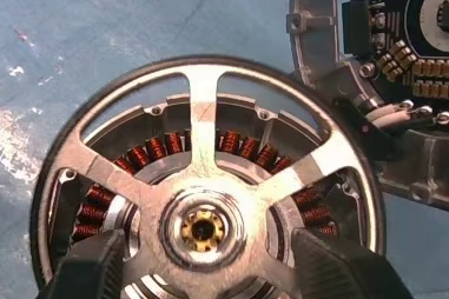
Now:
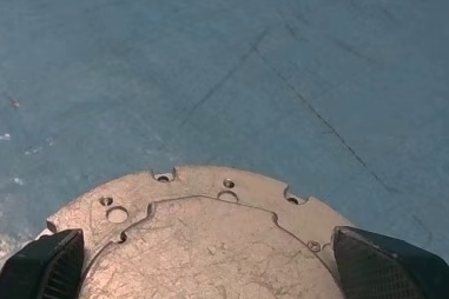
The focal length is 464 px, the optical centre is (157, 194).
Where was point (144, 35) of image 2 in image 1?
out of view
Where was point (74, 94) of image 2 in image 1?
[74, 20]
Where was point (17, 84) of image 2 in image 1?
[20, 15]
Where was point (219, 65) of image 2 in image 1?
out of view
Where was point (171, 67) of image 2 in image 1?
out of view
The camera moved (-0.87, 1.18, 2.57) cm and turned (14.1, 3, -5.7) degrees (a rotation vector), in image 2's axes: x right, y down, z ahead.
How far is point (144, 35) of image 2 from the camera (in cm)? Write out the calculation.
In image 1: out of view, so can't triangulate
Depth ≈ 22.3 cm
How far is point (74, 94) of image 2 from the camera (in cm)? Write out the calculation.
In image 1: (74, 20)
Lens distortion: small
With the camera's turn undone = (74, 20) rotated by (-14.1, -3, 5.7) degrees = (66, 132)
Disparity in y = 132 − 94 = 38 px
Pixels from centre = 132 − 194 = -62 px
Depth = (focal length × move down − pixels from centre × move ahead) / disparity = (464 × 1.18 − (-62) × 2.57) / 38 = (547.52 − (-159.34)) / 38 = 706.86 / 38 = 18.6 cm
